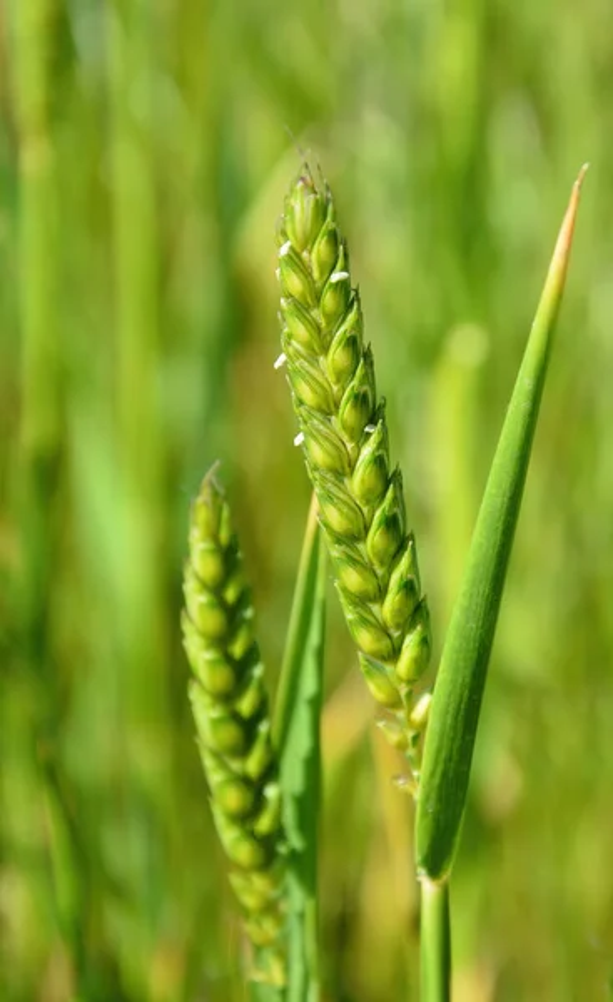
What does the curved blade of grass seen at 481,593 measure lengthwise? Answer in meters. around 0.102 meters
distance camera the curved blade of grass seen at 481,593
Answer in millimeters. around 282 millimeters
